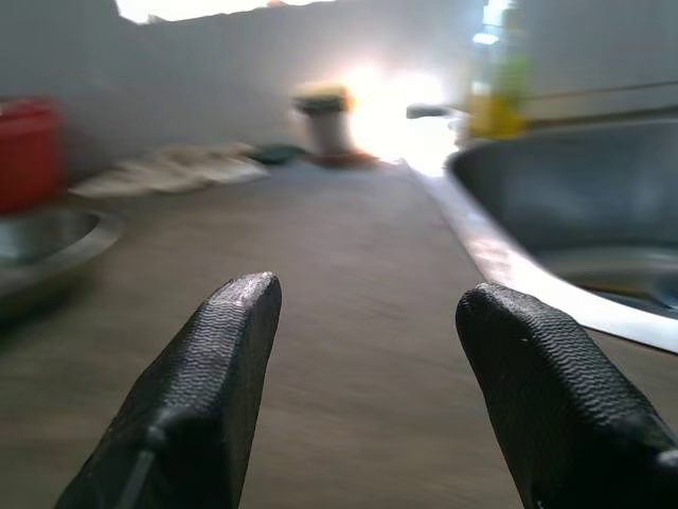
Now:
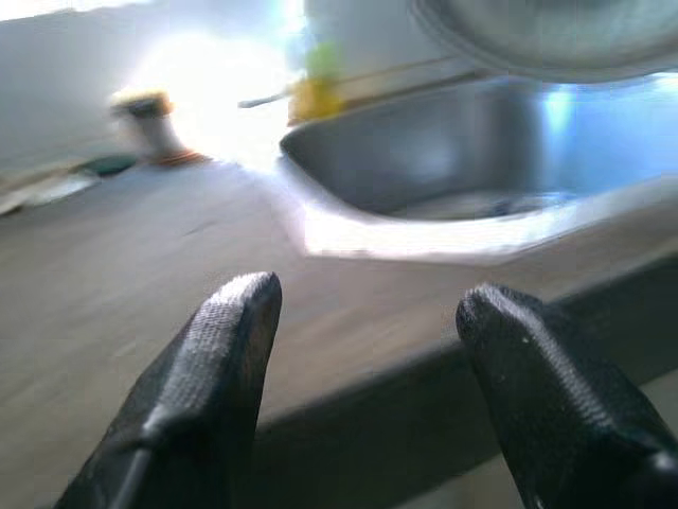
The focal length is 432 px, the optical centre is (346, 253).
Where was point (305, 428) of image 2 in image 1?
out of view
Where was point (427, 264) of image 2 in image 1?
hidden
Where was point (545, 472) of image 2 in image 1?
on the gripper
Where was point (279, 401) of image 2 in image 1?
out of view
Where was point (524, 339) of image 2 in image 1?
on the gripper
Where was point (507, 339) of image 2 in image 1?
on the gripper
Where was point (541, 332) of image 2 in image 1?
on the gripper
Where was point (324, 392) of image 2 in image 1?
out of view
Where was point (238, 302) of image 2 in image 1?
on the gripper
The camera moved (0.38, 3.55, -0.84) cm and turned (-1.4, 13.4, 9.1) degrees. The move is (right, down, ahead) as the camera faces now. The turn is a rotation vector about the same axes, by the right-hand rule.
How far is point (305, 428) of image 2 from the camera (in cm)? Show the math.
In image 1: out of view, so can't triangulate
Estimated depth ≈ 12.2 cm
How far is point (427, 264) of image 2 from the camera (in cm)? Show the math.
In image 1: hidden, so can't triangulate
Estimated depth ≈ 17.9 cm
